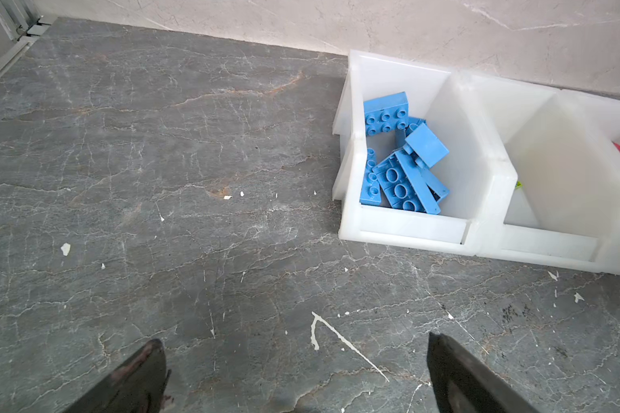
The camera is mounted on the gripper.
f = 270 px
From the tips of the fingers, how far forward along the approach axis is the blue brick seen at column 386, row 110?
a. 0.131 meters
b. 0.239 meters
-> b.
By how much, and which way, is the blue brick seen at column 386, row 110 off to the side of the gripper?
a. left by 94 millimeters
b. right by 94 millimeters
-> b.
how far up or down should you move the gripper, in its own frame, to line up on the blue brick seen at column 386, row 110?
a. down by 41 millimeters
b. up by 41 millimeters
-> b.
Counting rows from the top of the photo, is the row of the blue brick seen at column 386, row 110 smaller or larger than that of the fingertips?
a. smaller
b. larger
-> a.
